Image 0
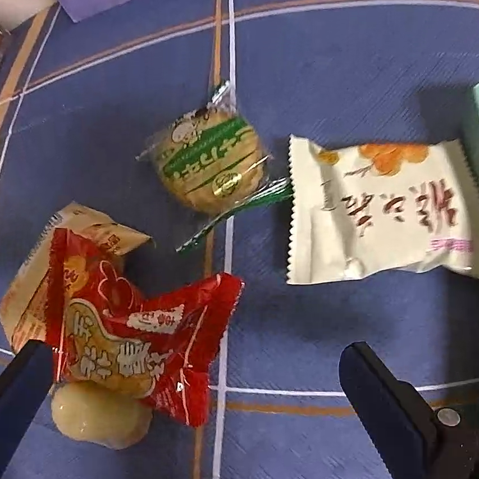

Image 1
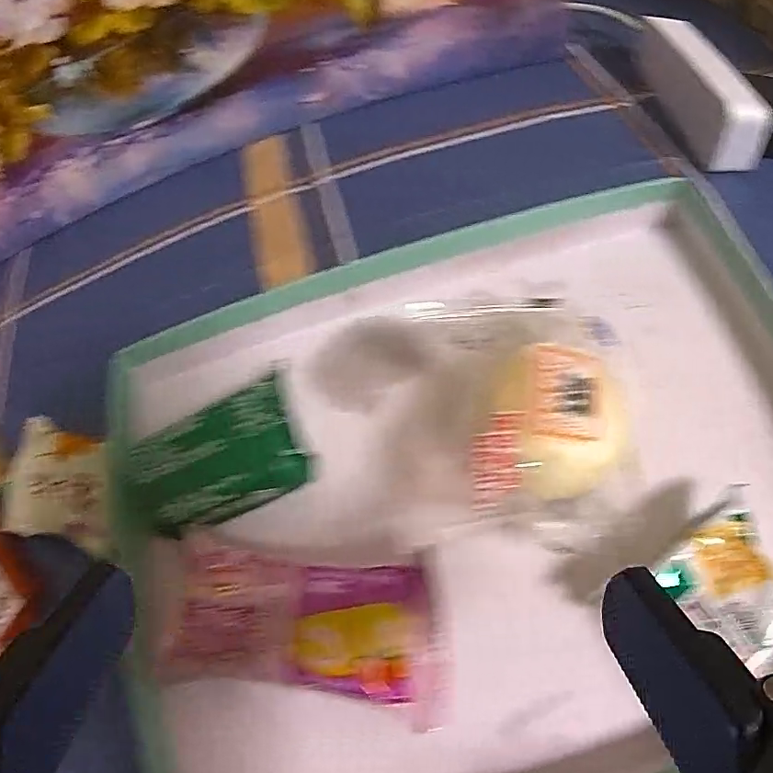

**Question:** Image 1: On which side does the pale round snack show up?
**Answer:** right

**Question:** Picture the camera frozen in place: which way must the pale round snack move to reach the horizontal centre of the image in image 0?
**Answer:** right

